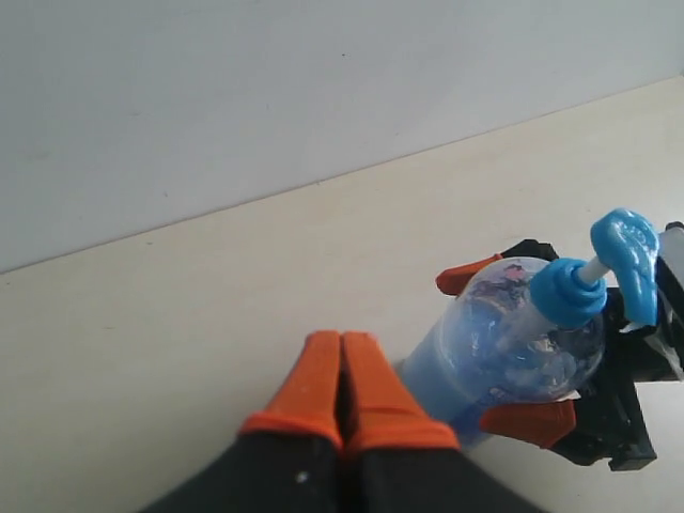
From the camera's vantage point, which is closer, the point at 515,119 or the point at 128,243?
the point at 128,243

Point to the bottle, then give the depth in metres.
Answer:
(514, 358), 0.302 metres

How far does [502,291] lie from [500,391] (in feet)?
0.19

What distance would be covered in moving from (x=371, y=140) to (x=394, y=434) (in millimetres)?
491

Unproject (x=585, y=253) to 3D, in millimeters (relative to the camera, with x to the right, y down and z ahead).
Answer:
(268, 23, 578)

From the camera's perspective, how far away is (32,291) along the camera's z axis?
44.1 cm

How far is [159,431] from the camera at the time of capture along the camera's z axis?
1.308 ft

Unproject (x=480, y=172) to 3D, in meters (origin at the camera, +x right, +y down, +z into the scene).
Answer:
(0.166, -0.071, 0.621)

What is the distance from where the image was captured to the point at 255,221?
52.3cm

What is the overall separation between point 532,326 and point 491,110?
389 mm

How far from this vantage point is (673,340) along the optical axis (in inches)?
11.14

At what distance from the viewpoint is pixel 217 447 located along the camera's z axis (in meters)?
0.40

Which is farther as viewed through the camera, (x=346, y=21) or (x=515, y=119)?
(x=515, y=119)

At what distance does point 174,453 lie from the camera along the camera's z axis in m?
0.39

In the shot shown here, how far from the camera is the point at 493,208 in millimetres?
592

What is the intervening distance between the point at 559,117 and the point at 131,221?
1.818ft

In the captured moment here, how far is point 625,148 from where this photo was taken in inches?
27.48
